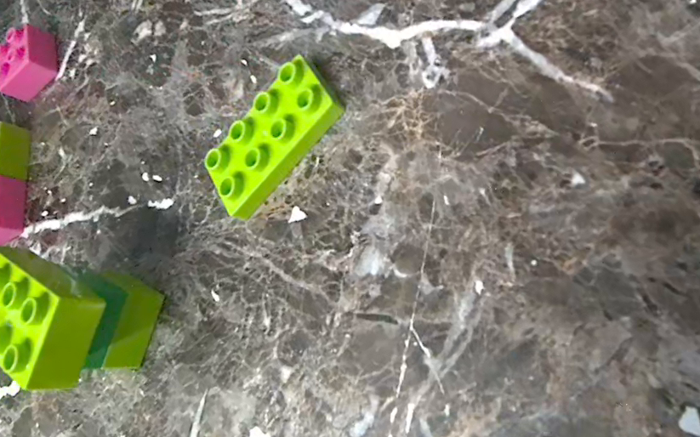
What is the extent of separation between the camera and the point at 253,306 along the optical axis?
0.791ft

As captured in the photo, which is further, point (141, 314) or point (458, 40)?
point (141, 314)

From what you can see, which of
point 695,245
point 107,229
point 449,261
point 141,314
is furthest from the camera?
point 107,229

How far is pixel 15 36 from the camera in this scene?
0.358m

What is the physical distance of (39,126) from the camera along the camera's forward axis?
1.203 feet

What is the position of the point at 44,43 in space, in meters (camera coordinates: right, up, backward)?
(-0.193, 0.105, -0.369)

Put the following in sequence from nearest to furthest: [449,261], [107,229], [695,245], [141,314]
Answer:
[695,245], [449,261], [141,314], [107,229]

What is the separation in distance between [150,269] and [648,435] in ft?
0.713

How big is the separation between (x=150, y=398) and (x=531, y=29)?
0.213 metres

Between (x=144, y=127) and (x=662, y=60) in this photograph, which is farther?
(x=144, y=127)

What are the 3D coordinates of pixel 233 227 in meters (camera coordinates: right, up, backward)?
(-0.050, -0.002, -0.256)

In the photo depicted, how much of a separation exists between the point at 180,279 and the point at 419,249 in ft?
0.398

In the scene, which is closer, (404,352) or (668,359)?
(668,359)

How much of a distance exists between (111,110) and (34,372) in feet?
0.505

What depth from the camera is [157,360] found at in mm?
267

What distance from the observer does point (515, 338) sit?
0.587ft

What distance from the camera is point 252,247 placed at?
9.76 inches

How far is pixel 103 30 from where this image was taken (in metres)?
0.348

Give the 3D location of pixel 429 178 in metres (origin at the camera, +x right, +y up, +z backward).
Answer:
(0.029, 0.014, -0.206)

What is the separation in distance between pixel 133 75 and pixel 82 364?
155 mm

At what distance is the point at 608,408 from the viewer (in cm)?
16.1

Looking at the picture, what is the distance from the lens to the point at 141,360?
0.271 meters

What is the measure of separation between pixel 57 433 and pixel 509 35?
0.880 ft
